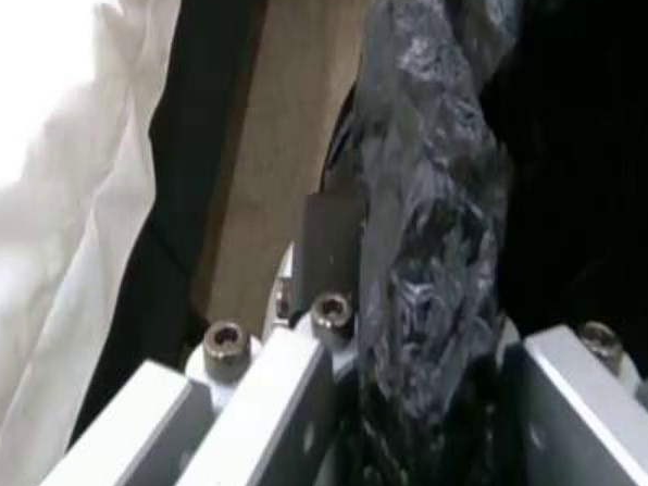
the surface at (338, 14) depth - 36.8 inches
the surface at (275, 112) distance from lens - 34.2 inches
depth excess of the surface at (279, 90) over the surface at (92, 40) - 24.4 inches
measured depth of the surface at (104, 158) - 11.1 inches
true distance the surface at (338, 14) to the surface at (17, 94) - 30.3 inches
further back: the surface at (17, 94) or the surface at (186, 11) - The surface at (186, 11)
